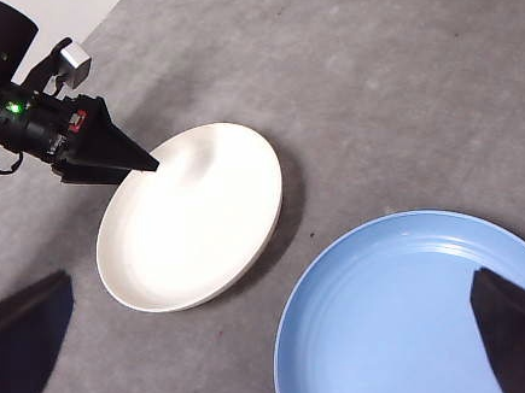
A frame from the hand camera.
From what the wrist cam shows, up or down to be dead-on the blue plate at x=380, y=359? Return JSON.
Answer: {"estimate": "down"}
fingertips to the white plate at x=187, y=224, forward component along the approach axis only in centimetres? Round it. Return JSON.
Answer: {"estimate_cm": 36}
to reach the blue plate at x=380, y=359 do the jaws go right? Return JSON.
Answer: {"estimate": true}
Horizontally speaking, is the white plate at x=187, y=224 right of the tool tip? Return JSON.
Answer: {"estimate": false}
